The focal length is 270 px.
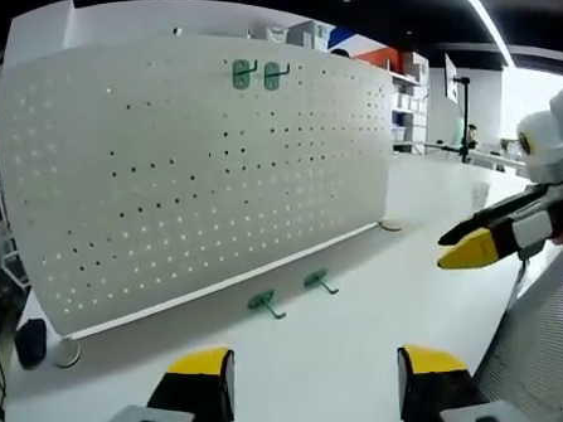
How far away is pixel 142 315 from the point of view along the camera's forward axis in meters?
0.332

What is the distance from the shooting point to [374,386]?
21.8cm

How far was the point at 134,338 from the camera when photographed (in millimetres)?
293

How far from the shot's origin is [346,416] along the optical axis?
18.9 centimetres

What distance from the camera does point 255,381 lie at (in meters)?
0.240

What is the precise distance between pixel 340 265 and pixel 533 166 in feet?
1.155

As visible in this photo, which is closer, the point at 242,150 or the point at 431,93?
the point at 242,150

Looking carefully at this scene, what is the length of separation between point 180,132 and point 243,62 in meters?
0.132

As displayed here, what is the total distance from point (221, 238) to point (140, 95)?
0.232 meters

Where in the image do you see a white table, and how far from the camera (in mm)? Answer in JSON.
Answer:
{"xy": [321, 359], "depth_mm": 263}

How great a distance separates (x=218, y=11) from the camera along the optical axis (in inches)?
93.05

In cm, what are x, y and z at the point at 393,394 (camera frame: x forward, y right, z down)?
(20.3, 10.7, 18.4)

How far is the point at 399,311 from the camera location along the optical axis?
32.3 centimetres

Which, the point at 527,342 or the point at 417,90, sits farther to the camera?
the point at 417,90

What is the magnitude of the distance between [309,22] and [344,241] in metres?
3.010

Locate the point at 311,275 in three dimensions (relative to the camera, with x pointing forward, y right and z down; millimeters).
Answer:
(400, 46, 99)

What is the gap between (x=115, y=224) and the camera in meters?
0.291

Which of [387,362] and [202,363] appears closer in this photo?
[202,363]
